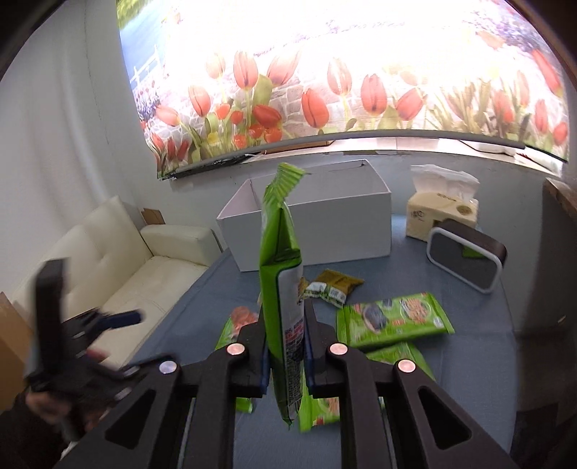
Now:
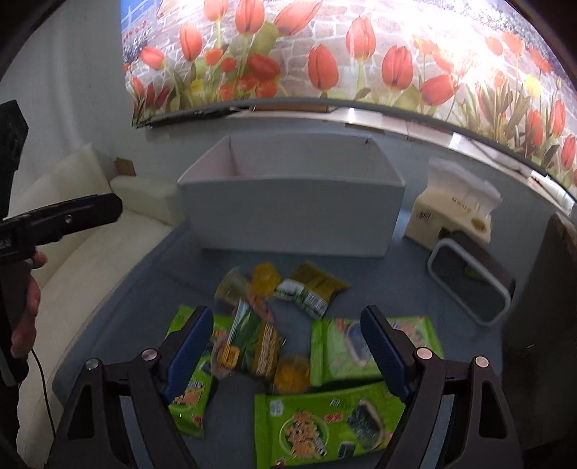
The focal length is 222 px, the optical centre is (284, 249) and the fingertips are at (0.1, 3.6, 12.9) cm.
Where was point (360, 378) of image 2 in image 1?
[378, 344]
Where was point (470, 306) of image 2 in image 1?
[469, 279]
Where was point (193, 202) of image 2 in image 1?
[231, 233]
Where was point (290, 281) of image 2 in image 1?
[315, 283]
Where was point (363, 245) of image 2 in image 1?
[370, 247]
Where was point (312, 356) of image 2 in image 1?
[338, 334]
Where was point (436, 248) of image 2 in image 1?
[430, 238]
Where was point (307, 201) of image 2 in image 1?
[318, 219]
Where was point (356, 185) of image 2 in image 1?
[352, 200]
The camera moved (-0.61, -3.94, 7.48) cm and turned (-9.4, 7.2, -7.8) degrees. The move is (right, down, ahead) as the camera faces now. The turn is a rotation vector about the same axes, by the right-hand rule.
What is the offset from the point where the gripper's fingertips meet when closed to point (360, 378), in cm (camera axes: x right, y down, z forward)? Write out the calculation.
Same point in image 1: (378, 344)
Lens distortion: too large to triangulate
Estimated depth ≈ 17.5 cm
Right of the camera ≈ 7.1 cm
Down from the camera ≈ 12.2 cm
From the fingertips = (right, down, depth) - fingertips = (7.1, 12.2, 17.5) - (0.1, 3.6, 12.9) = (7.0, 8.6, 4.6) cm
Between the fingers? no
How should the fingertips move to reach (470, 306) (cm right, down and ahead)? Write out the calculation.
Same point in image 1: (469, 279)
Lens distortion: too large to triangulate
Estimated depth ≈ 21.2 cm
Right of the camera ≈ 24.8 cm
Down from the camera ≈ 7.6 cm
From the fingertips = (right, down, depth) - fingertips = (24.8, 7.6, 21.2) - (0.1, 3.6, 12.9) = (24.7, 4.0, 8.3) cm
Between the fingers? no
